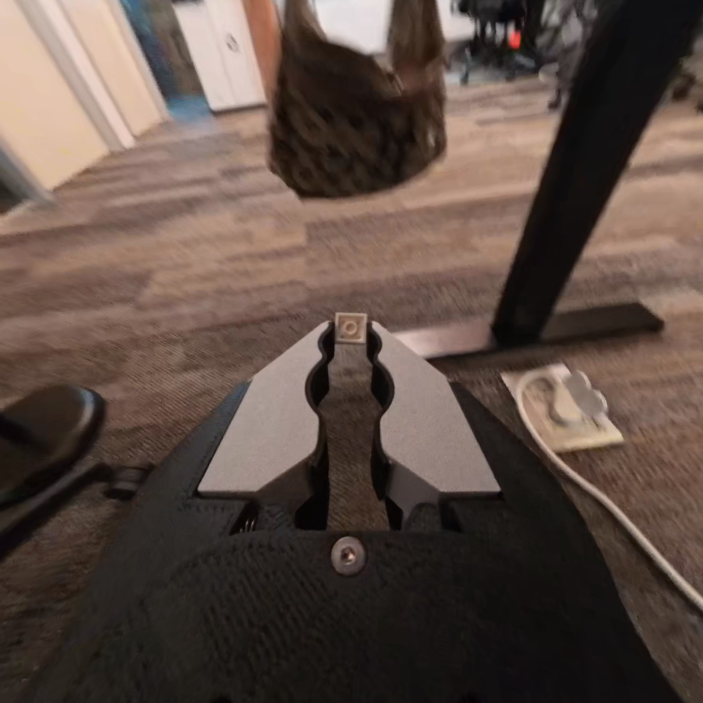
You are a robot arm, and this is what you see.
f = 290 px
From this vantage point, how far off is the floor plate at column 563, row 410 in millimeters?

483 mm

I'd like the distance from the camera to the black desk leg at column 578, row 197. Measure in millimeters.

389 mm

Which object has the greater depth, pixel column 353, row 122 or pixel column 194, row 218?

pixel column 194, row 218

